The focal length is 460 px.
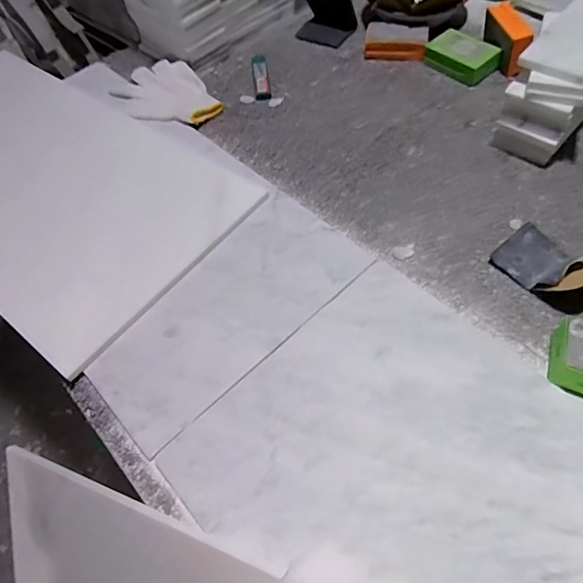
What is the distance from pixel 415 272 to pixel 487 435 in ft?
0.61

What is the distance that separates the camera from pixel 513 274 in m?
0.50

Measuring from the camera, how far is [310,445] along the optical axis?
409 mm

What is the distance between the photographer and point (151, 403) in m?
0.44

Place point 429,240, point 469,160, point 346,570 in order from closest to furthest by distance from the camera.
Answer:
1. point 346,570
2. point 429,240
3. point 469,160

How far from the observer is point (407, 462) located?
1.278 feet

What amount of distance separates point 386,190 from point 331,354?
246 mm

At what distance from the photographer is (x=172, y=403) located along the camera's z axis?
17.25 inches

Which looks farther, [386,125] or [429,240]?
[386,125]

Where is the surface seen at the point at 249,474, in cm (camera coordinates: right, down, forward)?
(-3.6, 15.7, 39.5)

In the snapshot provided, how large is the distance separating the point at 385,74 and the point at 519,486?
624 millimetres

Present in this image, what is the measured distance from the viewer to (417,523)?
363mm

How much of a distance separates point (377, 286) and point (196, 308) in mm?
195

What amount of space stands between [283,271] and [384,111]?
12.92 inches

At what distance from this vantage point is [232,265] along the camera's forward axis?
0.52 m

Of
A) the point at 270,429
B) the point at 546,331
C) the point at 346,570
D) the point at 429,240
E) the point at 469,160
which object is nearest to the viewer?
the point at 346,570

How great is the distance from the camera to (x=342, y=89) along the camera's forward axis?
2.387 feet

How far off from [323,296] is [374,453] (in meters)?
0.17

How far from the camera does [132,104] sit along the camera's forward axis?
28.25 inches

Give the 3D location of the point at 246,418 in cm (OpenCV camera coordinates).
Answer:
(-4.2, 11.7, 42.3)

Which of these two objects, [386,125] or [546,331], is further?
[386,125]

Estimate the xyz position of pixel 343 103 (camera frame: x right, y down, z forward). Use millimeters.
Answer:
(80, -288, 707)

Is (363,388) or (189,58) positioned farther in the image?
(189,58)
